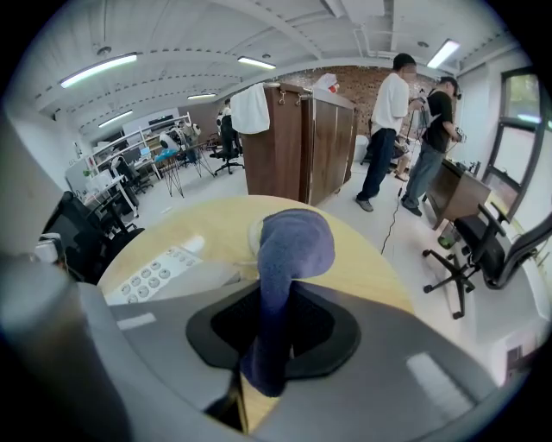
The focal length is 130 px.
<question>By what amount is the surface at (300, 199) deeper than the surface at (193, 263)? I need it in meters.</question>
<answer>0.877 m</answer>
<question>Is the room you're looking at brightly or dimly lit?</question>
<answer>Brightly</answer>
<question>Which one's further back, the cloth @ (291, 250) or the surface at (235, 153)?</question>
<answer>the surface at (235, 153)</answer>
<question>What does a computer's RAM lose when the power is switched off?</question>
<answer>The data stored in it</answer>
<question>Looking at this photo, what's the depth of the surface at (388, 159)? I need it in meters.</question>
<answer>1.021 m</answer>
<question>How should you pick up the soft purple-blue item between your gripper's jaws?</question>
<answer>Close the jaws gently around it</answer>
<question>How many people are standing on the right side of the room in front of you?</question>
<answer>Two people</answer>
